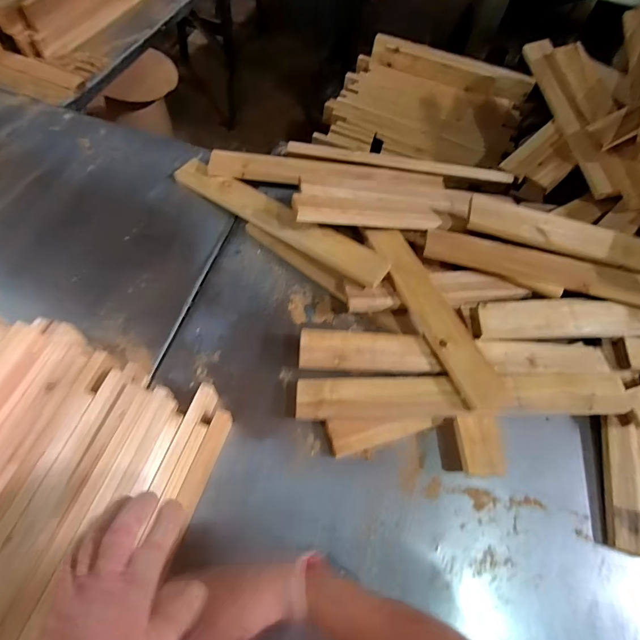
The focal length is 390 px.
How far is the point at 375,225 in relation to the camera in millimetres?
746

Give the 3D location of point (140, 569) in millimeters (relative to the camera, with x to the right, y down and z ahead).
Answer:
(-151, 210, 327)

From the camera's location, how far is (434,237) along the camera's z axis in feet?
2.457

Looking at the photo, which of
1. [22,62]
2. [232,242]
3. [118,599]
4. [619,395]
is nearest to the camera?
[118,599]

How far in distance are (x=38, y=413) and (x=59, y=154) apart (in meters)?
0.609

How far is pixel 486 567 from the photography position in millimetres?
557

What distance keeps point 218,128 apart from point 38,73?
115.2 cm

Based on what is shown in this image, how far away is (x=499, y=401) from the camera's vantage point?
0.605 meters

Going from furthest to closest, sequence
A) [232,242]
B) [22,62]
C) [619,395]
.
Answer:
[22,62]
[232,242]
[619,395]

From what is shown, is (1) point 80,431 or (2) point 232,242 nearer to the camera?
(1) point 80,431

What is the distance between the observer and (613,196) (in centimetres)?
80.6

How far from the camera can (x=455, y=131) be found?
1192 millimetres

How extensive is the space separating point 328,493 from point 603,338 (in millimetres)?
589

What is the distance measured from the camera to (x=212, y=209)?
798mm

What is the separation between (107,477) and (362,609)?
0.361 m

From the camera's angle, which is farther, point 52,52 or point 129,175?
point 52,52

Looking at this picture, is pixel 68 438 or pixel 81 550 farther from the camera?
pixel 68 438

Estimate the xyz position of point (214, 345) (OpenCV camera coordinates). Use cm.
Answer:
(-18.1, 4.4, 67.2)

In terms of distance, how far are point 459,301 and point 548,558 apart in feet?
1.359

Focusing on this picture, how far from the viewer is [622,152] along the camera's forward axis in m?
0.807

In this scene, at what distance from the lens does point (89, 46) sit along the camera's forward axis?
1.067 metres

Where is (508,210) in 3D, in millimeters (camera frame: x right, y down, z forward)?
(359, -207, 740)

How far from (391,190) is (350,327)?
306 millimetres
